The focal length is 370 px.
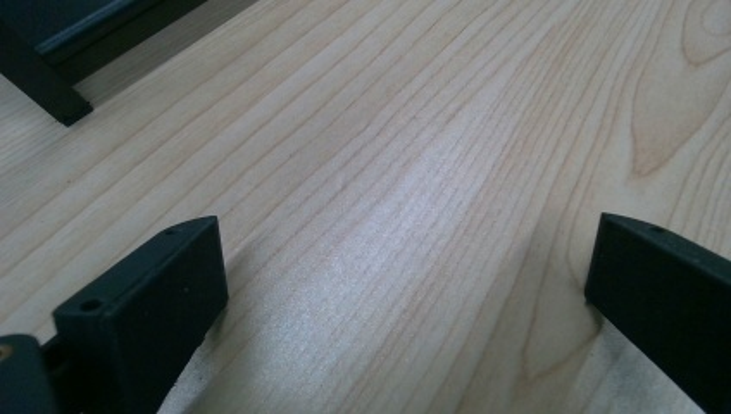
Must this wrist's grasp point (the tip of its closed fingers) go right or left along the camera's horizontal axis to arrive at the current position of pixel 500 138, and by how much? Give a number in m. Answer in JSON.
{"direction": "right", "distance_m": 0.031}

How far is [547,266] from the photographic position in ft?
0.31

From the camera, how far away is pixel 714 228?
98 mm

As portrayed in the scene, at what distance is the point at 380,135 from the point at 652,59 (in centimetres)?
9.8

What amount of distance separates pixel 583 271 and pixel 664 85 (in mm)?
75

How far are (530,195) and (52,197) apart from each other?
138 mm

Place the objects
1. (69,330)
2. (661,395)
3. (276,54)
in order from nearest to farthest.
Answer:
(69,330)
(661,395)
(276,54)

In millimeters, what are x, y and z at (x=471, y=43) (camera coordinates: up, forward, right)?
(58, 133, 38)

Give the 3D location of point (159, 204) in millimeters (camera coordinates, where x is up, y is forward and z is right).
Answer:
(1, 106, -59)

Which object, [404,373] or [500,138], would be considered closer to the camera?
[404,373]

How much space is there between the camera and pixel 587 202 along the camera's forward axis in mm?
103

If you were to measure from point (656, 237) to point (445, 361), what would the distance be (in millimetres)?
49

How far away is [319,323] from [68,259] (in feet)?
0.23

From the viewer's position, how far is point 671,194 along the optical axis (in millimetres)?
103

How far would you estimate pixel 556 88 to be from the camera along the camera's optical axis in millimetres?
122

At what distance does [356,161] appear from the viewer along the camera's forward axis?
111 millimetres

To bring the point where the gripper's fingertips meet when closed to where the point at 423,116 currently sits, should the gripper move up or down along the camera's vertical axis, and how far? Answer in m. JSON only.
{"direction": "up", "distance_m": 0.035}

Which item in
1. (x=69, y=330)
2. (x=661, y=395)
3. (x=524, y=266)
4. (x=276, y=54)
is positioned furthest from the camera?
(x=276, y=54)

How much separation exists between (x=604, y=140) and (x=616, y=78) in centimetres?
2.8

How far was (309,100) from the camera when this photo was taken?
12.3cm

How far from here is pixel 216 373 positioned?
0.09 m

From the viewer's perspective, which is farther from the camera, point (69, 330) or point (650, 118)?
point (650, 118)

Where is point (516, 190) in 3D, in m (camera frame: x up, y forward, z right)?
(0.005, 0.105, 0.043)

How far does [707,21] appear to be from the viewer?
13.4cm

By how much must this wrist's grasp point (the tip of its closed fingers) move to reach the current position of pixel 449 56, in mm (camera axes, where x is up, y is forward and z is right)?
(60, 18, 19)

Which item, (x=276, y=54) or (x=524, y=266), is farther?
(x=276, y=54)

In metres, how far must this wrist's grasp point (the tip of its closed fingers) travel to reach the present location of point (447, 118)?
0.04
